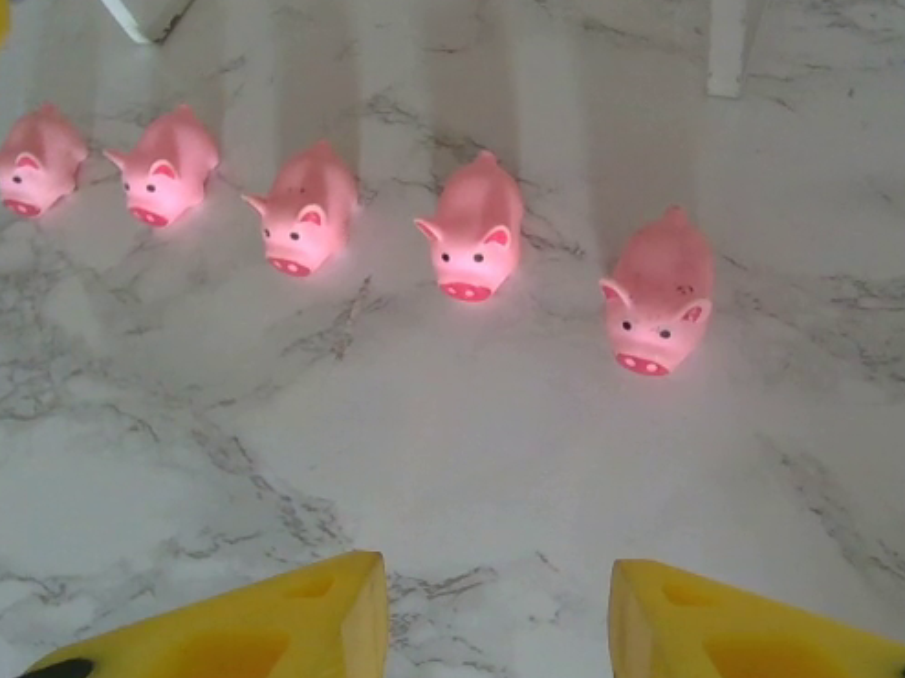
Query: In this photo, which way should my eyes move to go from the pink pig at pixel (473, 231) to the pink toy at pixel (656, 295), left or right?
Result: Right.
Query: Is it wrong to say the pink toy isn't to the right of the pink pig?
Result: Yes.
